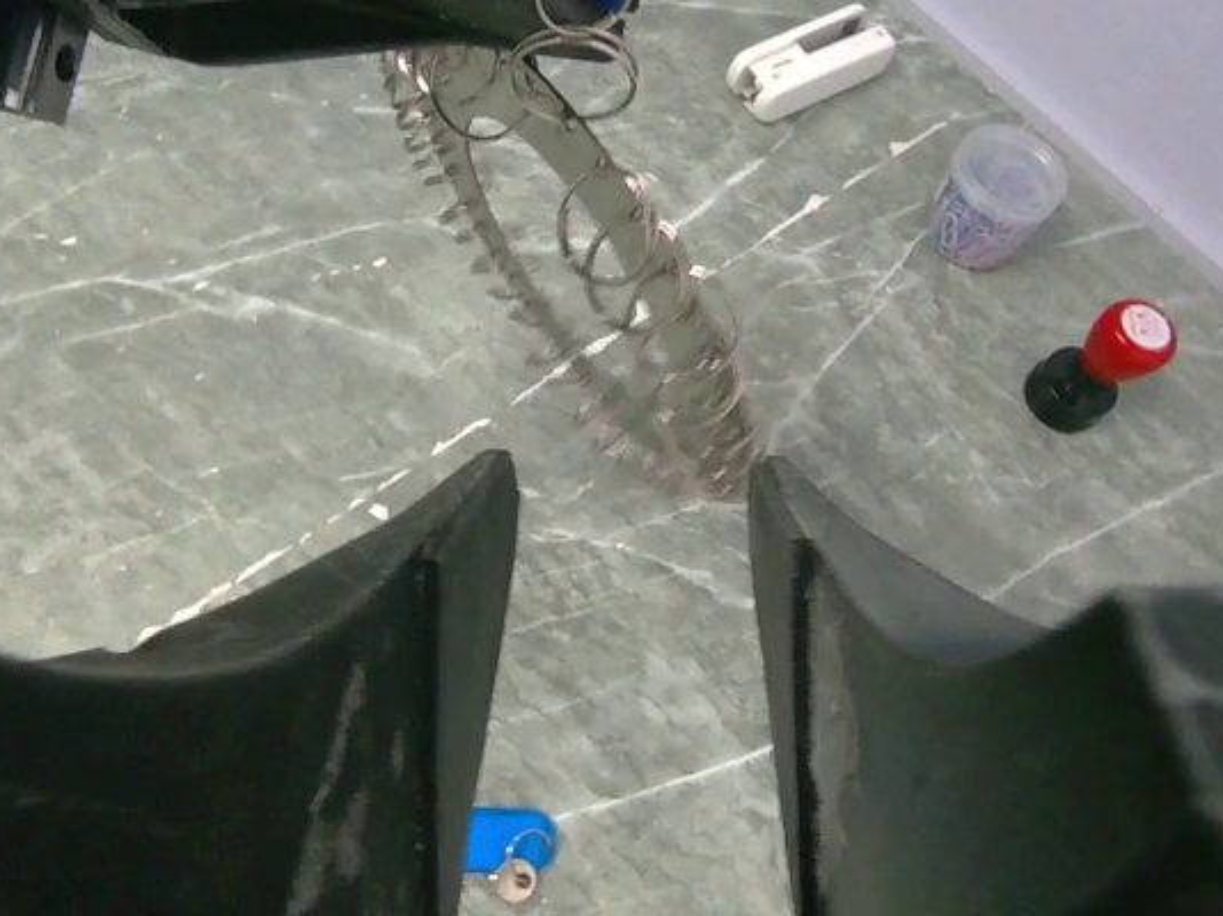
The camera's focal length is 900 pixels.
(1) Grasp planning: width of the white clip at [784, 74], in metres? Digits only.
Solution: 0.044
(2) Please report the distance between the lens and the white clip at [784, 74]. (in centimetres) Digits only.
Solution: 51.2
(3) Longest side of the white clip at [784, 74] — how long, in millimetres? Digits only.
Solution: 102
